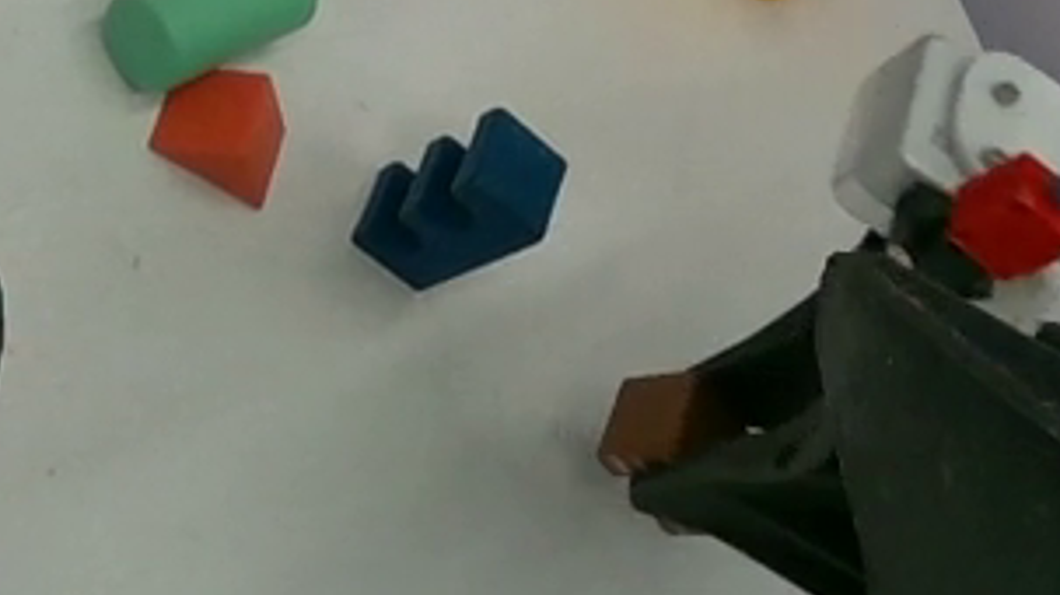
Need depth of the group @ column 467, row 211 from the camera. About 39.8 cm from the camera.
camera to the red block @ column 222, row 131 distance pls 38.7 cm from the camera.
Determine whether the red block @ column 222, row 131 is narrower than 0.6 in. No
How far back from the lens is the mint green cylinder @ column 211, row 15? About 38.1 cm.
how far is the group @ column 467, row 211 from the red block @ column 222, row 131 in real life Somewhere around 7.4 cm.
